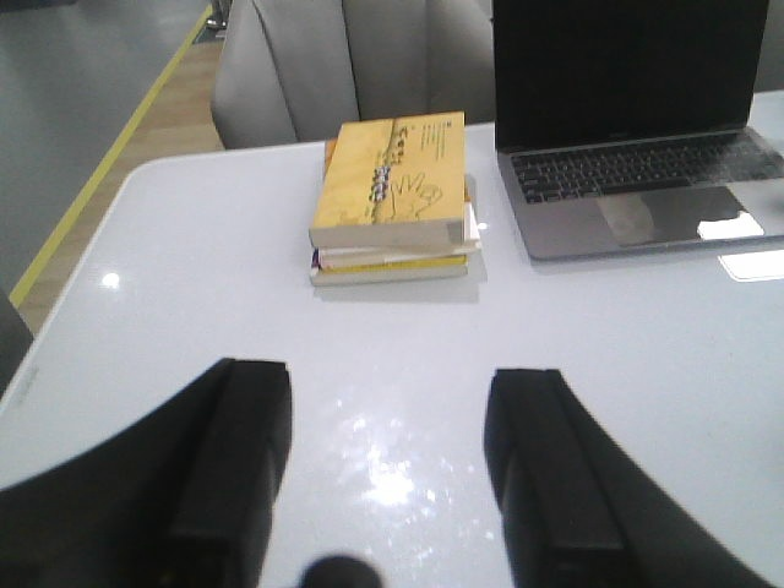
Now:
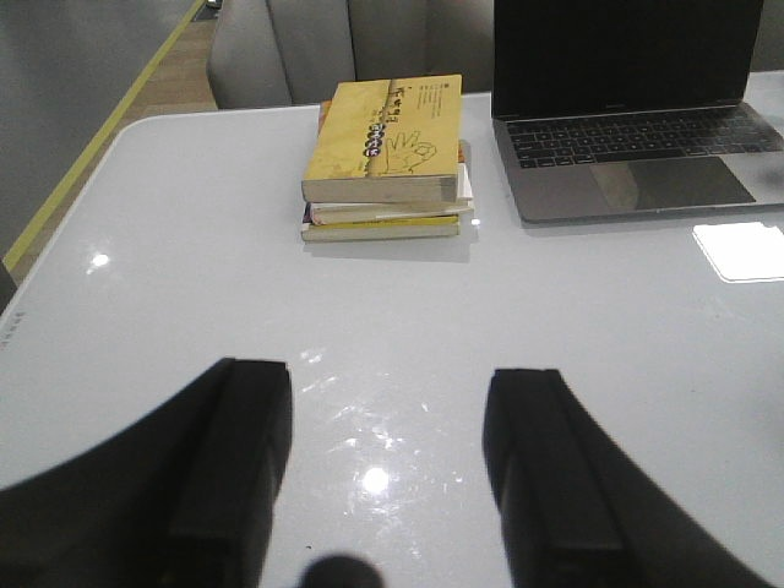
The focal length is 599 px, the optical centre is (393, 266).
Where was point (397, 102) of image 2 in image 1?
[400, 143]
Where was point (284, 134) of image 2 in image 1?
[290, 173]
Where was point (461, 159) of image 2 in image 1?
[466, 199]
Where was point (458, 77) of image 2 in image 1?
[461, 115]
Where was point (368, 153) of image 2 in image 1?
[374, 198]
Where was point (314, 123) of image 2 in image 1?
[319, 162]
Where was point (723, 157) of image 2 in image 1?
[730, 186]
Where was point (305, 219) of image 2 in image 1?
[314, 264]
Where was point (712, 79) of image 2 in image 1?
[715, 104]
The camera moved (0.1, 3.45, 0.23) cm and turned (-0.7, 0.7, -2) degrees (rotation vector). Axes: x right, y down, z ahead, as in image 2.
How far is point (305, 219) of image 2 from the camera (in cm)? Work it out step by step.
In image 1: (314, 264)
Lens distortion: small
With the camera's turn undone = (314, 264) rotated by (0.7, -0.7, 2) degrees = (307, 254)
Parallax in y = 254 - 219 = 35 px
Pixels from centre = 254 - 266 = -12 px
Depth = (focal length * move down - pixels from centre * move ahead) / parallax = (599 * 3.45 - (-12) * 0.23) / 35 = (2066.55 - (-2.76)) / 35 = 2069.31 / 35 = 59.1 cm
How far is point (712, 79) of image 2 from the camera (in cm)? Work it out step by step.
In image 1: (715, 104)
Lens distortion: small
With the camera's turn undone = (715, 104) rotated by (0.7, -0.7, 2) degrees = (712, 108)
Parallax in y = 108 - 79 = 29 px
Pixels from centre = 108 - 266 = -158 px
Depth = (focal length * move down - pixels from centre * move ahead) / parallax = (599 * 3.45 - (-158) * 0.23) / 29 = (2066.55 - (-36.34)) / 29 = 2102.89 / 29 = 72.5 cm
